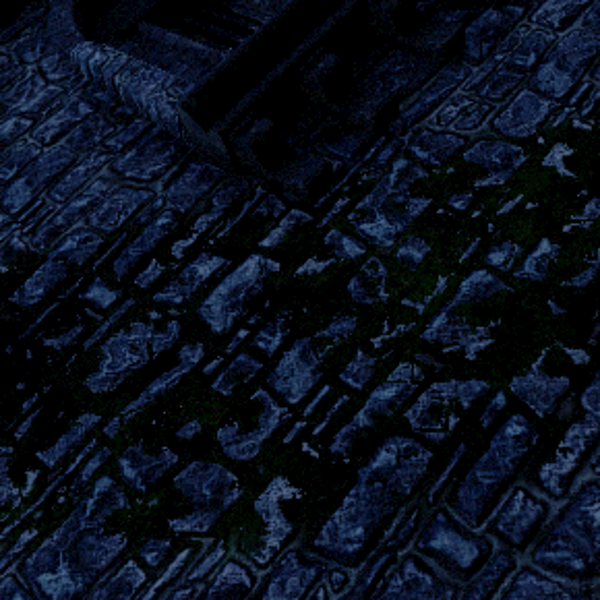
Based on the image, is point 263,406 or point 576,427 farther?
point 263,406

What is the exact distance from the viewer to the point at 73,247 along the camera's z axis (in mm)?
6086

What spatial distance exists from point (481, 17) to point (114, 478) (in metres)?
5.36

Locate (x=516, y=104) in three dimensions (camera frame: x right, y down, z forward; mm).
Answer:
(1866, -1616, 5882)

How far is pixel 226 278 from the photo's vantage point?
17.9 feet

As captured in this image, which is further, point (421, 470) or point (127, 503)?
point (127, 503)

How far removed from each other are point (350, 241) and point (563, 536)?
277 centimetres

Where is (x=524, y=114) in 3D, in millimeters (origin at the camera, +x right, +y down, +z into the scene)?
(1911, -1509, 5789)

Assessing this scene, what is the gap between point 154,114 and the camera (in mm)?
6757

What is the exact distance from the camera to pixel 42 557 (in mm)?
4375

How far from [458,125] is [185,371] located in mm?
3134

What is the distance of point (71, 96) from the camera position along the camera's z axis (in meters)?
7.43

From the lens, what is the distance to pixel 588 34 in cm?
619

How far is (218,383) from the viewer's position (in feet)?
16.0

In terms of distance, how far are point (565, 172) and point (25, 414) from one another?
461cm

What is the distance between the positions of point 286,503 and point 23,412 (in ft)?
7.49

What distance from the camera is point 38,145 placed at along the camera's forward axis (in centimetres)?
706

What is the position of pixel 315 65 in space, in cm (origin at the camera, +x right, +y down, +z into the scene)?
(16, -198, 612)

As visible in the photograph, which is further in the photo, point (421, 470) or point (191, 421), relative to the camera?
point (191, 421)

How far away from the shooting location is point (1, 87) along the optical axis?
25.7 ft

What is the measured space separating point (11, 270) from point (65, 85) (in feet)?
8.09
